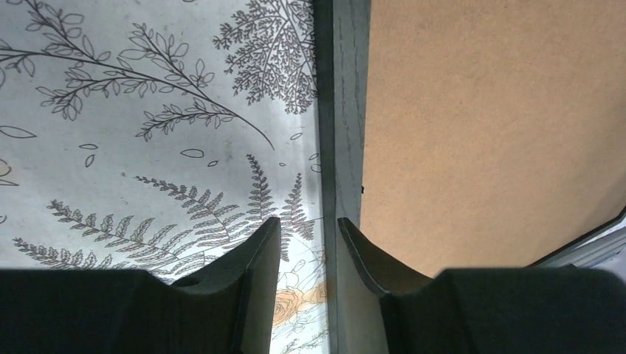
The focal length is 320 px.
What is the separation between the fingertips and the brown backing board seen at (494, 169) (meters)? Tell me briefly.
0.157m in a straight line.
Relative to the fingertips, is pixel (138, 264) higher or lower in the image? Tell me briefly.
In the image, pixel (138, 264) appears lower than the fingertips.
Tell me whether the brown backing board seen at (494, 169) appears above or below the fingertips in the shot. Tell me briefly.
In the shot, the brown backing board seen at (494, 169) is above the fingertips.
